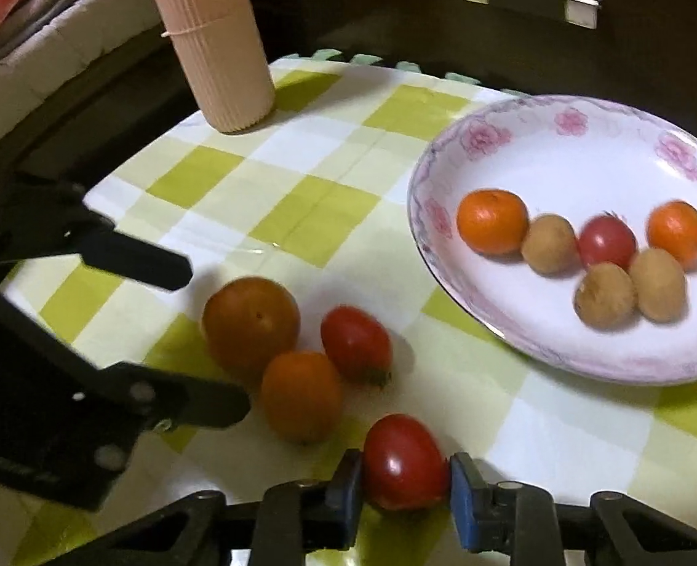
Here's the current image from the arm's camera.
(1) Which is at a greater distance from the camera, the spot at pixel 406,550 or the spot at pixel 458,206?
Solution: spot at pixel 458,206
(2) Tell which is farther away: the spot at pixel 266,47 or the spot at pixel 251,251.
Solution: spot at pixel 266,47
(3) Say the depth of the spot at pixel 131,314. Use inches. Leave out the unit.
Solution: 9.4
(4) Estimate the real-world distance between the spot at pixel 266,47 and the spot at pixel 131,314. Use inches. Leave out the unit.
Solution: 13.2
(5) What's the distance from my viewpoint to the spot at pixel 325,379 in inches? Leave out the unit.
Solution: 6.5
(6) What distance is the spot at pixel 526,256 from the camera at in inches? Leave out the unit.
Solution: 7.5
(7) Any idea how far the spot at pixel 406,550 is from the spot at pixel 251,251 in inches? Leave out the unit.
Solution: 6.8
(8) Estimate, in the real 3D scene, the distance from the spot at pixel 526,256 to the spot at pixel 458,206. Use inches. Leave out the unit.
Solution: 1.5
